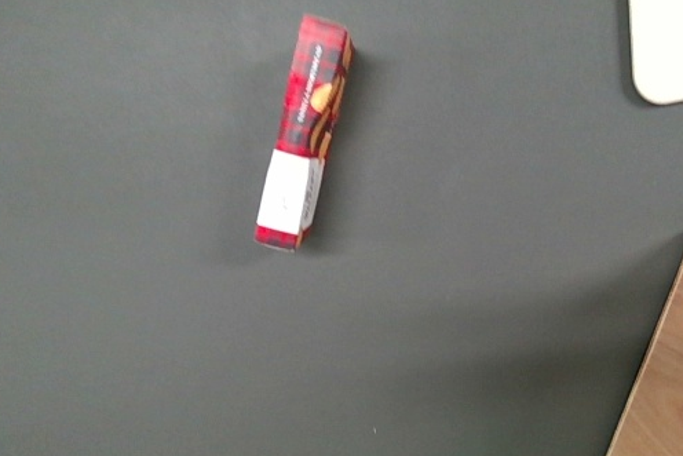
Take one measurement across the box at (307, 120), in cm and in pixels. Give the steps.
Physical size ≈ 21.3 cm
Opposite edges: (279, 249), (330, 22)
Apparent size = sqrt((330 - 279)^2 + (249 - 22)^2) = 233 px
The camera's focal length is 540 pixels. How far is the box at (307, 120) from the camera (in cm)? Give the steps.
Depth = focal length * physical size / apparent size = 540 * 21.3 / 233 = 49.4 cm
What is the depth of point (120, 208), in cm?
61.5
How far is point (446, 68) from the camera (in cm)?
57.5
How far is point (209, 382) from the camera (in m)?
0.673
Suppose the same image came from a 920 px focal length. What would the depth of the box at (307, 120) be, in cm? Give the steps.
Depth = focal length * physical size / apparent size = 920 * 21.3 / 233 = 84.1 cm
